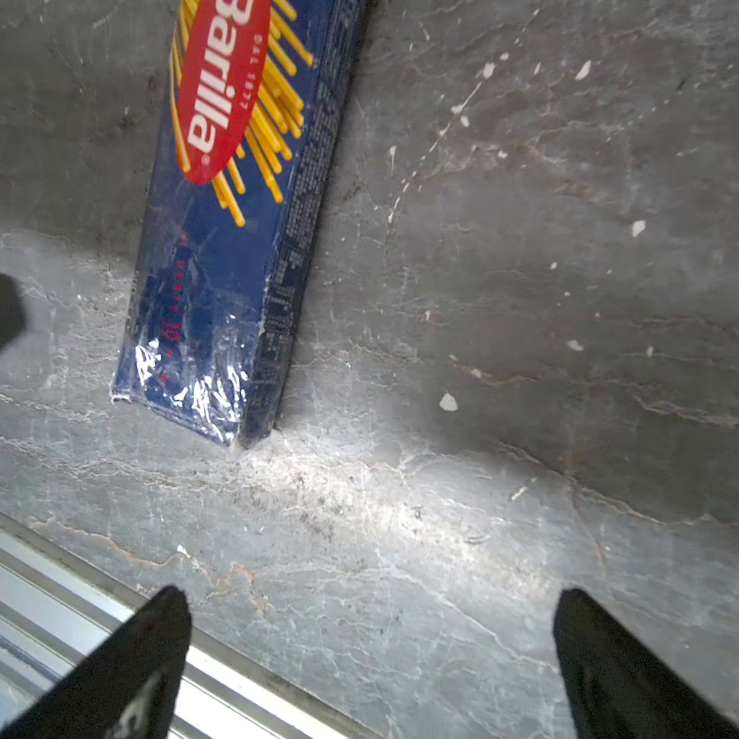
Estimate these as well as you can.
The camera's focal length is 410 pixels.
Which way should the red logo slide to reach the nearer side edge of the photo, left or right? left
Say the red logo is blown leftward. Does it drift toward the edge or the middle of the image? the edge
